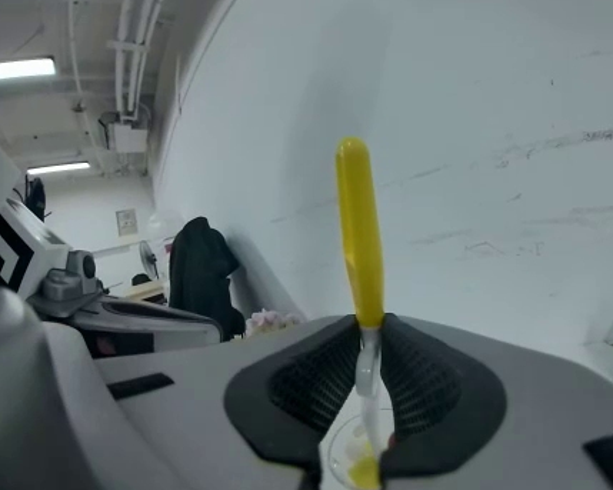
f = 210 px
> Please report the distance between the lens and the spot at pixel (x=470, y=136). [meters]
0.225
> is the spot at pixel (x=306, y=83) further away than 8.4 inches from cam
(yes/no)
Yes.
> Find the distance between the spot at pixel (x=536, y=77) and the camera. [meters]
0.123
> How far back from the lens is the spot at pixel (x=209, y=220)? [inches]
49.8
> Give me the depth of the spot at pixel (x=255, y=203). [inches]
30.4
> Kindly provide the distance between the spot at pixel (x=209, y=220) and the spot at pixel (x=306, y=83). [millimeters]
1013
